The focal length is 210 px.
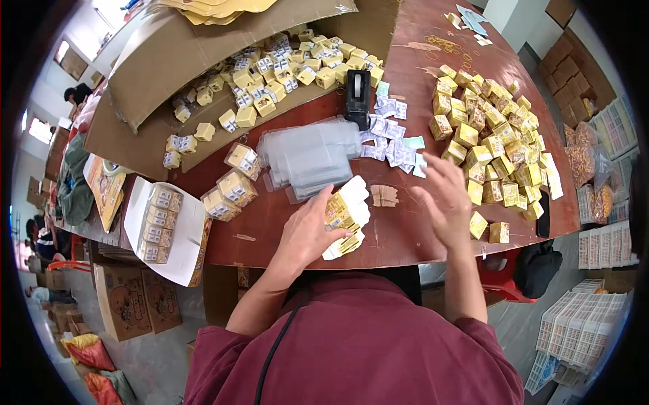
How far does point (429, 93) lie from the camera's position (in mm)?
475

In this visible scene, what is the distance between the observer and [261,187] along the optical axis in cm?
45.7

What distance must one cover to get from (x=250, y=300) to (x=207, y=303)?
1.928ft

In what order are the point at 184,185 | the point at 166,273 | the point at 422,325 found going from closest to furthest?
the point at 422,325
the point at 166,273
the point at 184,185

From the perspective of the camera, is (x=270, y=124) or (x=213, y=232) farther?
(x=270, y=124)

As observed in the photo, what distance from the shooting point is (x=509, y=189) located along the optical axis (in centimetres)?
34.9

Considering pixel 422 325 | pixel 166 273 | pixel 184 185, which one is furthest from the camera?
pixel 184 185

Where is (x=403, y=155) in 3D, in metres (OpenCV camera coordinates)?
(0.171, -0.115, 0.445)

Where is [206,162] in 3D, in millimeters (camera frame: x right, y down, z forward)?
(-333, -117, 484)

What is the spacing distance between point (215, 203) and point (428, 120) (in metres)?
0.544

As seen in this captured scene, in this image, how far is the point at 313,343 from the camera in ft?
0.662

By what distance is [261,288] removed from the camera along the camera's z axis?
0.308 meters

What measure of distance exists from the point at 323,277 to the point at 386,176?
0.882ft

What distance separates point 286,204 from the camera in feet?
1.463

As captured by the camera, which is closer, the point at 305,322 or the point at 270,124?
the point at 305,322

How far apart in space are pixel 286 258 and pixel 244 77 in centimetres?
46.4

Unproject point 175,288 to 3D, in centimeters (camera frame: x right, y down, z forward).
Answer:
(-101.6, 55.0, 101.1)

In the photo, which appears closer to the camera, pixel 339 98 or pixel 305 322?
pixel 305 322

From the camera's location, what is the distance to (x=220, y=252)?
0.440 metres

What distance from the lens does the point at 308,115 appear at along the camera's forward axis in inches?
19.54

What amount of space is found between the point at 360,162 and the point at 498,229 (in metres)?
0.375

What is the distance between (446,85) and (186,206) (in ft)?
2.526

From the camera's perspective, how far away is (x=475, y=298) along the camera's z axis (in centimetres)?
27.4
